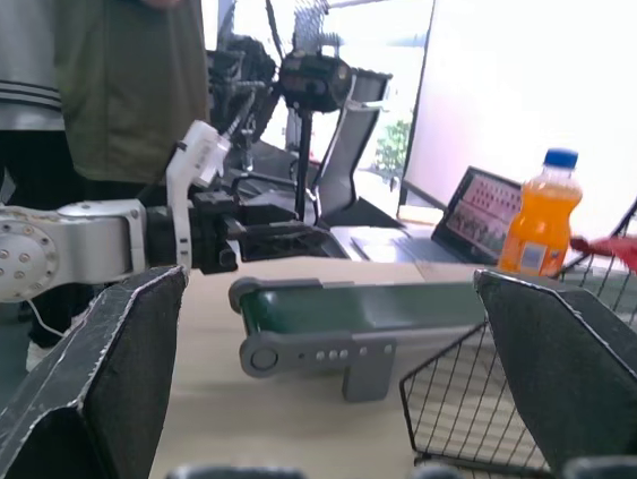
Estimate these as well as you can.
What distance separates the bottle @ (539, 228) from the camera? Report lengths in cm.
Approx. 48.6 centimeters

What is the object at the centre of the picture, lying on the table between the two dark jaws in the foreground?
A small conveyor belt

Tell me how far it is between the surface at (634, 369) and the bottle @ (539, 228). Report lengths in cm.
Approx. 46.5 centimeters

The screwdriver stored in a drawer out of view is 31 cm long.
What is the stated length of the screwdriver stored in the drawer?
31 cm

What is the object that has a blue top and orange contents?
It is a bottle of orange-coloured drink.

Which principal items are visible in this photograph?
Robot arm, conveyor belt, bottle, wire basket, laptop, office chair

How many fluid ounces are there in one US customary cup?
8 fluid ounces

